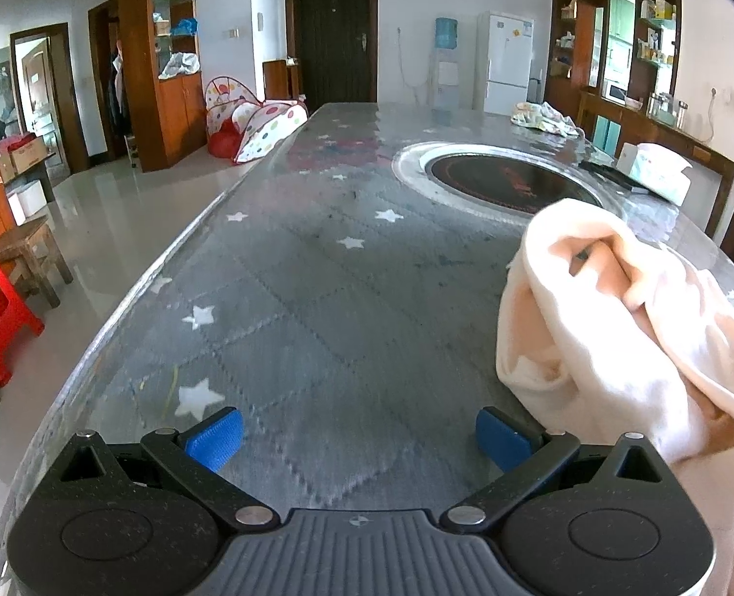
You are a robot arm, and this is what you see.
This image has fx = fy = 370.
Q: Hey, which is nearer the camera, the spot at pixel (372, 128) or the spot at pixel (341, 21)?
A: spot at pixel (372, 128)
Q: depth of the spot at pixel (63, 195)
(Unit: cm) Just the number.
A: 267.5
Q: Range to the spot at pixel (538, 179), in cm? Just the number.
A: 44.8
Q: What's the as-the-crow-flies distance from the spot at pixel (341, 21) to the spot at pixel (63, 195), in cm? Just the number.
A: 365.0
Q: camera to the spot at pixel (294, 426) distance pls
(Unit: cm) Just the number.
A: 15.5
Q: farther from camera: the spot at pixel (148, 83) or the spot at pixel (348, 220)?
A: spot at pixel (148, 83)
